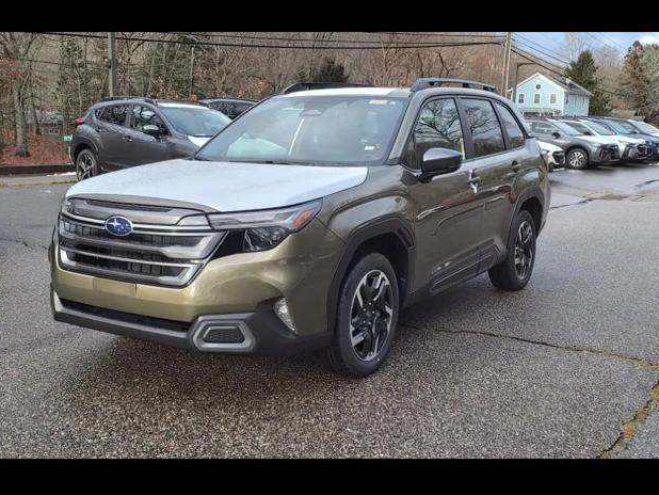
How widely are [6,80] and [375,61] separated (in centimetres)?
2343

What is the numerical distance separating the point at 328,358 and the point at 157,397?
3.31 feet

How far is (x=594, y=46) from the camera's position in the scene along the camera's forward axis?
248ft

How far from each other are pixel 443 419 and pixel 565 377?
1.11 m

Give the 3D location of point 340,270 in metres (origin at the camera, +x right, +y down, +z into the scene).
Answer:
(0.06, 0.13, 3.57)

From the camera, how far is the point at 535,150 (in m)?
6.27

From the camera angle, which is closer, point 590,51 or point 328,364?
point 328,364

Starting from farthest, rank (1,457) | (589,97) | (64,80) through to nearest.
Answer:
1. (589,97)
2. (64,80)
3. (1,457)

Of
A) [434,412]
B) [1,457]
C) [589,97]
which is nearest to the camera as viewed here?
[1,457]

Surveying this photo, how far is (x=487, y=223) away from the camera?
17.1 feet

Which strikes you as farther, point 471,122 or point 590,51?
point 590,51

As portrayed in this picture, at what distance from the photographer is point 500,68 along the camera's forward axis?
177 feet

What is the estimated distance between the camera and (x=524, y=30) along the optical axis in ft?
12.6

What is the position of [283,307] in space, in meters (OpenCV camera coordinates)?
(-0.24, 0.31, 3.32)

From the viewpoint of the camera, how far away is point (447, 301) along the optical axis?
19.1 ft

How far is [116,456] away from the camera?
119 inches

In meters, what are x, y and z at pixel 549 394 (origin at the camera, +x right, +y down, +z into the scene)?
(1.32, 0.88, 3.83)

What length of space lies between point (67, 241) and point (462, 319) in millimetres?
3119

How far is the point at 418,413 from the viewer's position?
11.6ft

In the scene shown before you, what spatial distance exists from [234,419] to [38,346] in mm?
1784

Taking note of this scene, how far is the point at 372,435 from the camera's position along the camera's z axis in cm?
328

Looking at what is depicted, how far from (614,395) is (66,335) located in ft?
12.1

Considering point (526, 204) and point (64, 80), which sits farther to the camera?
point (64, 80)
